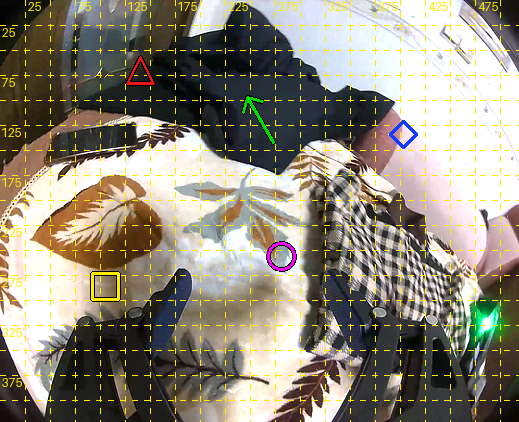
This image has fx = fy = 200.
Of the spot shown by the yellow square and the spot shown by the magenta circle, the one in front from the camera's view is the spot shown by the yellow square.
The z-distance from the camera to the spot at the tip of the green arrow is 255 millimetres.
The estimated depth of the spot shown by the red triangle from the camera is 297 millimetres.
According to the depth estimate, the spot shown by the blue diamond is 421 millimetres from the camera.
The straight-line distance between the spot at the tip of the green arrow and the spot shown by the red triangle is 291 millimetres.
